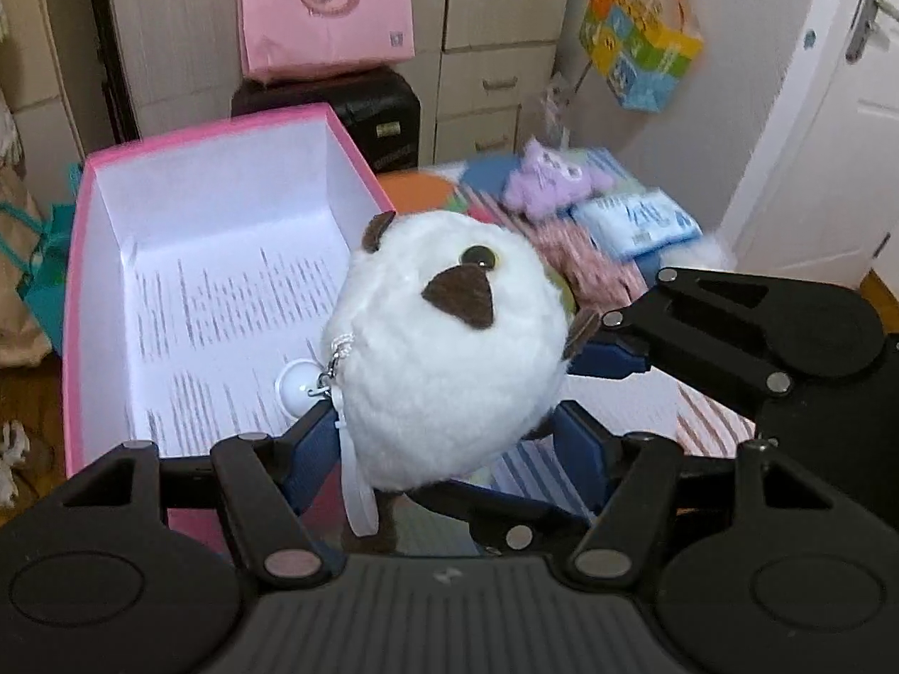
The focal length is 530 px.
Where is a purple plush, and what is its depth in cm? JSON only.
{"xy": [546, 183], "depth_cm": 48.7}
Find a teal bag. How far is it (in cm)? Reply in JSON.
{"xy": [46, 269], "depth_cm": 80.8}
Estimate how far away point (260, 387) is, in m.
0.34
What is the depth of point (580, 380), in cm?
37.3
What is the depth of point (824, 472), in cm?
10.6
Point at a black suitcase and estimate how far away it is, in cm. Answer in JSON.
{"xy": [377, 106], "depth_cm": 92.0}
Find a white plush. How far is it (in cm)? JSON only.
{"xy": [436, 394], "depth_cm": 12.8}
